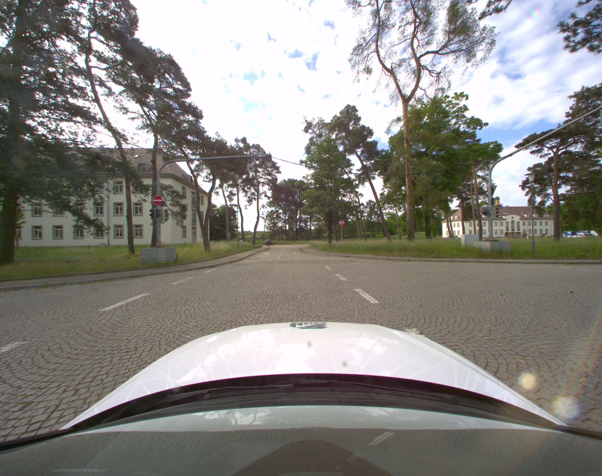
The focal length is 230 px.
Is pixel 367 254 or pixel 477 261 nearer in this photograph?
pixel 477 261

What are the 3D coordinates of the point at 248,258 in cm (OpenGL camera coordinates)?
(-495, -184, -1960)

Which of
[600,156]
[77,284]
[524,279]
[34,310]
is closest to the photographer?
[34,310]

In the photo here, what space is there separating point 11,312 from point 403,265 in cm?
1399

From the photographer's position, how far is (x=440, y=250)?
16658 mm

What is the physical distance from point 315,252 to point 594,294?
1979 centimetres

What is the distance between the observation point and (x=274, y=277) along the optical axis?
29.2ft

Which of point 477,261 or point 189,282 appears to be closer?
point 189,282

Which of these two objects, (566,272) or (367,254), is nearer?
(566,272)

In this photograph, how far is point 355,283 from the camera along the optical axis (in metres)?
7.49

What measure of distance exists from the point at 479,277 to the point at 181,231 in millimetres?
42176

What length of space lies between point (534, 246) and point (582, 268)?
18.2ft

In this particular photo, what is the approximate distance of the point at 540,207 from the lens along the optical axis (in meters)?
60.0

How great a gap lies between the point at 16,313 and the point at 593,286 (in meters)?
14.8

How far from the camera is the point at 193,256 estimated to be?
1799cm

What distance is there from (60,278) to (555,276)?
19450mm

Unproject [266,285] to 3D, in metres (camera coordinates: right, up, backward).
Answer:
(-1.25, -1.56, -7.37)

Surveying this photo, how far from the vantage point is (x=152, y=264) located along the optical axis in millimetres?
12821

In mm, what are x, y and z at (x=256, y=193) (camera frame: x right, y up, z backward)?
(-9132, 8071, -42269)

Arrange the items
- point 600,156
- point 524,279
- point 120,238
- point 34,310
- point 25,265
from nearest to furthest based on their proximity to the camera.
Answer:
point 34,310, point 524,279, point 25,265, point 600,156, point 120,238

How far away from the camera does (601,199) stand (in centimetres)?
1883

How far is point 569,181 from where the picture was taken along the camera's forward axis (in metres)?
20.5

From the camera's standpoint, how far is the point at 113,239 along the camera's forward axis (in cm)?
3549
